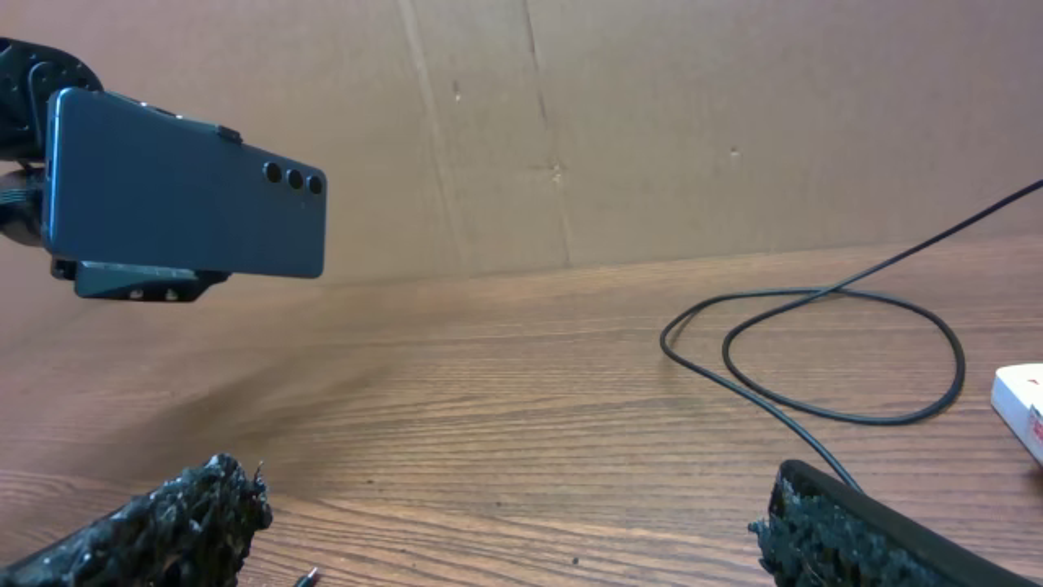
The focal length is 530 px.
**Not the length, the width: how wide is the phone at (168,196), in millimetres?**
~78 millimetres

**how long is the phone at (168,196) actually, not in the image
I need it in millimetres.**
~154 millimetres

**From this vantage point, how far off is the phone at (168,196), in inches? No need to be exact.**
~10 inches

